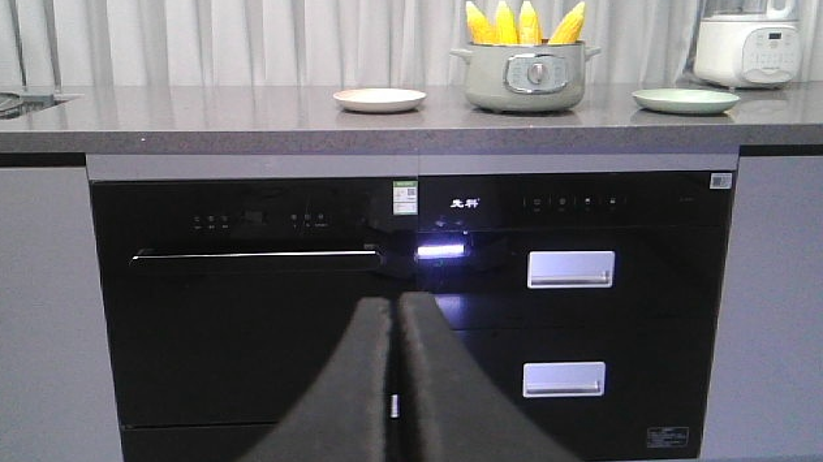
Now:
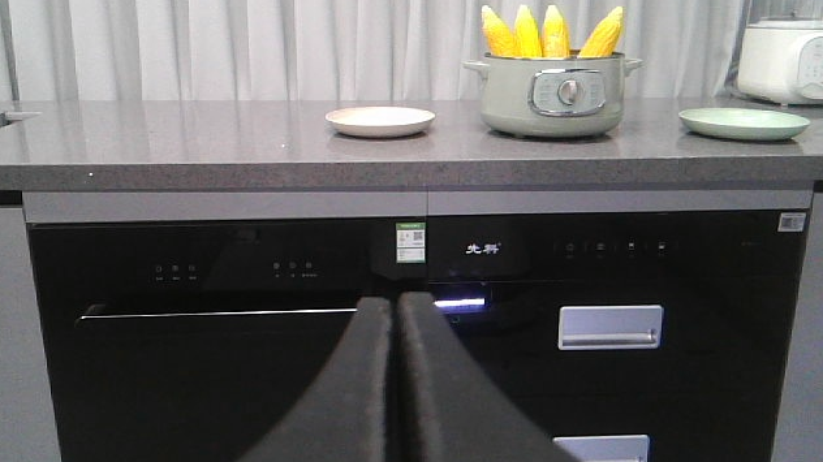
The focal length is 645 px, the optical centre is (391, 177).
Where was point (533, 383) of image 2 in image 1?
[507, 317]
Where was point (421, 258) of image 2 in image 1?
[414, 210]
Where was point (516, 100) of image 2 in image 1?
[493, 81]
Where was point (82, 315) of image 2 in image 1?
[134, 256]
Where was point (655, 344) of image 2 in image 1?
[609, 284]
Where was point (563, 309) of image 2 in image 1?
[531, 254]
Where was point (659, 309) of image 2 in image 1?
[611, 254]
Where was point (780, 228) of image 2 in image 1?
[712, 186]
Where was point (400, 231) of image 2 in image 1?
[396, 188]
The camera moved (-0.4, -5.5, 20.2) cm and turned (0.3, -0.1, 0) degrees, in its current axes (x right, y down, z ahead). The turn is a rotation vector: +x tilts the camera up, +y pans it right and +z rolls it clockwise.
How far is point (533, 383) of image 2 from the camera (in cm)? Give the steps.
In image 1: (507, 317)
Lens distortion: small
Without the rotation = (507, 317) rotated by (-0.3, 0.1, 0) degrees = (508, 321)
Parallax in y = 321 − 383 = -62 px
Pixels from centre = 321 − 177 = 144 px
Depth = (focal length × move down − pixels from centre × move ahead) / parallax = (645 × (-5.5) − 144 × 20.2) / (-62) = (-3547.5 − 2908.8) / (-62) = -6456.3 / (-62) = 104.1 cm
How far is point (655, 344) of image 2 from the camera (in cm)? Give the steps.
In image 1: (609, 284)
Lens distortion: small
Without the rotation = (609, 284) rotated by (-0.3, 0.1, 0) degrees = (610, 288)
Parallax in y = 288 − 344 = -56 px
Pixels from centre = 288 − 177 = 111 px
Depth = (focal length × move down − pixels from centre × move ahead) / parallax = (645 × (-5.5) − 111 × 20.2) / (-56) = (-3547.5 − 2242.2) / (-56) = -5789.7 / (-56) = 103.4 cm
